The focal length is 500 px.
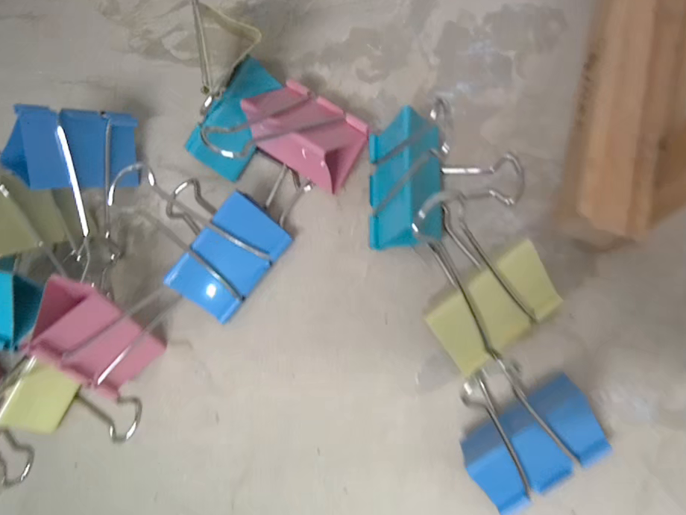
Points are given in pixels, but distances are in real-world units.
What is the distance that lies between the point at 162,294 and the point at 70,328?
0.172 feet

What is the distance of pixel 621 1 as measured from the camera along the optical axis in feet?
0.536

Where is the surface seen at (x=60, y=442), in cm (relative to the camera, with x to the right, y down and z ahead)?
(-14.0, 8.9, 27.9)

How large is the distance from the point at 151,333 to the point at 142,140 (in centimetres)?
9.9

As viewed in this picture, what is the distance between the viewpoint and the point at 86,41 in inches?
13.19

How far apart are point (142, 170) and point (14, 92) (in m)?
0.105

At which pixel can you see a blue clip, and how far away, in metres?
(535,440), 0.178 metres

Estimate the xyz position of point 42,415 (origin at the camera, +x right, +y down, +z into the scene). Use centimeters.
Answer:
(-14.4, 7.4, 27.2)

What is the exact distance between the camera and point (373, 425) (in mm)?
219

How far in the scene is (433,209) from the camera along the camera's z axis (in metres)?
0.222

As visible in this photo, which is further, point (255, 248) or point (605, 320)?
point (255, 248)

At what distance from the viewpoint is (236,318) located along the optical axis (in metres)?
0.258

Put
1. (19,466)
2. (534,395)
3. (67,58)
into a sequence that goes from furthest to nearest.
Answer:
(67,58), (19,466), (534,395)

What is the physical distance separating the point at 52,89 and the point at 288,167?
0.527 feet

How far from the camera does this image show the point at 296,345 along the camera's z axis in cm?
24.3

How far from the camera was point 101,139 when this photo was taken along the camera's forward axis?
280mm

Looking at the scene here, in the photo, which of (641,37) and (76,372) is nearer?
(641,37)

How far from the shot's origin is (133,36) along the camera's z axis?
323mm
